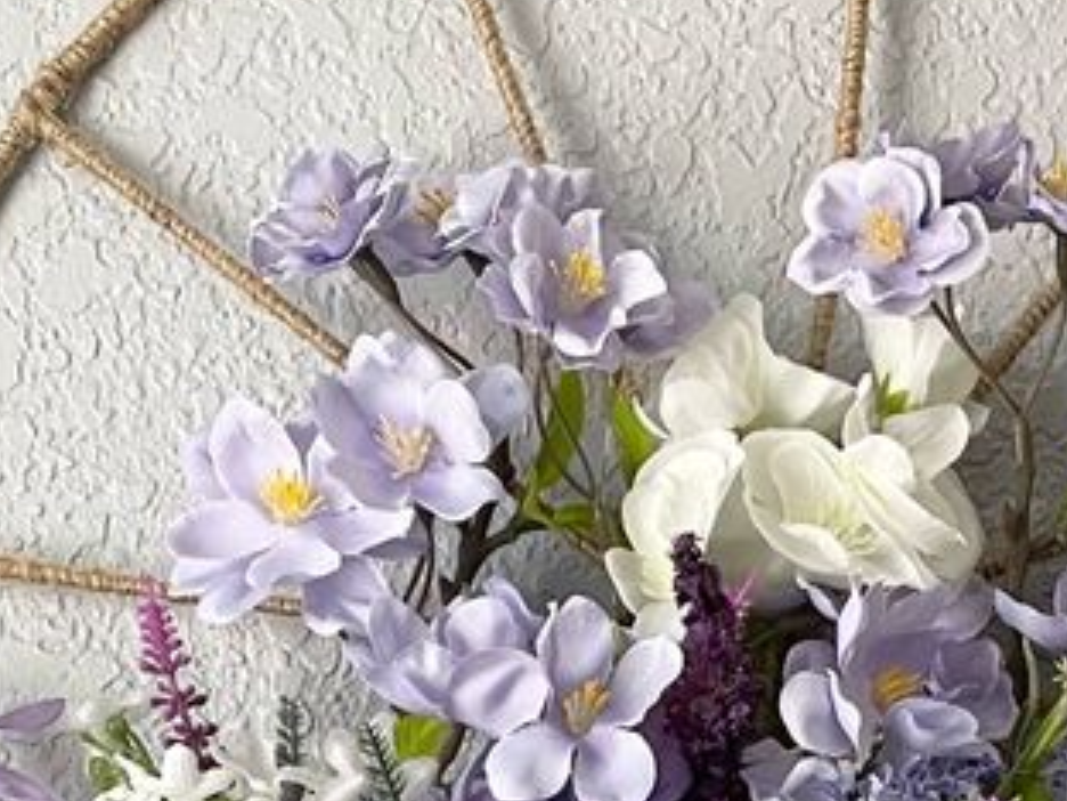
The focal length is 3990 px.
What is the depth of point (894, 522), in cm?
83.2
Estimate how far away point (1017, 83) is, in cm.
91.0
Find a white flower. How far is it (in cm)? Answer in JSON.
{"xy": [801, 470], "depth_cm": 84.1}
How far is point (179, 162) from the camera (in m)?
0.923
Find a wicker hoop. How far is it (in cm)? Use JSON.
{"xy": [856, 22], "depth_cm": 90.1}
